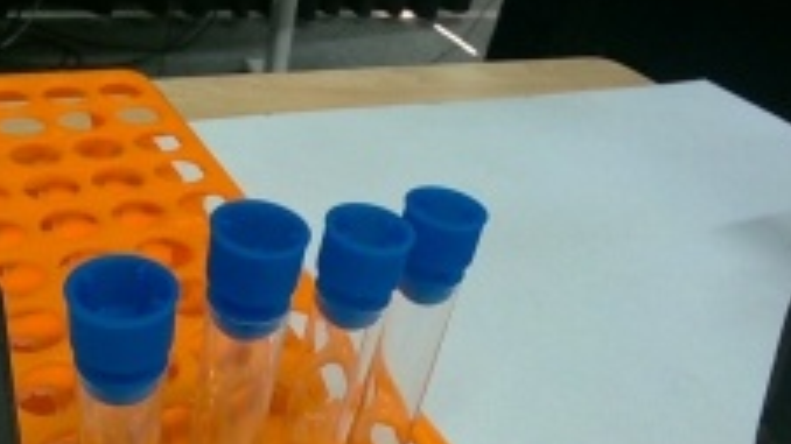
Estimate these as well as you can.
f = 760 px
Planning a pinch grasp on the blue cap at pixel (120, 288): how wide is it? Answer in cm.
1.4
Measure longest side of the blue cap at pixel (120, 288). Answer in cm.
2.2
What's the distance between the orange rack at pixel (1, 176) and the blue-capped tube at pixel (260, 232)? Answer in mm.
160
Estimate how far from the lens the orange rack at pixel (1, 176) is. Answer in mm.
251
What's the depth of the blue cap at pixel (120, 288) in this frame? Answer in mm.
114
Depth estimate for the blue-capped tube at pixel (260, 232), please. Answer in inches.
4.9
